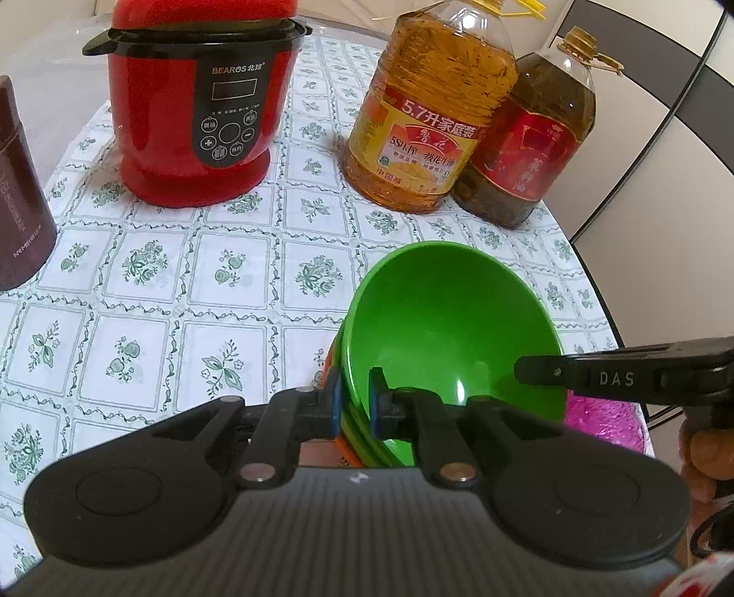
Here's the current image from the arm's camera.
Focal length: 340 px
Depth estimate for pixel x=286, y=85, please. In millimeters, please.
319 millimeters

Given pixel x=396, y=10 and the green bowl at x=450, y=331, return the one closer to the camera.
the green bowl at x=450, y=331

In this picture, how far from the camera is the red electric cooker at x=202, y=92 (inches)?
9.4 inches

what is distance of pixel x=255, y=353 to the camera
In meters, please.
0.271 meters

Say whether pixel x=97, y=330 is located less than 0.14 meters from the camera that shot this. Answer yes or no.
no

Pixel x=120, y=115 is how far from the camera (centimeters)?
25.2 centimeters

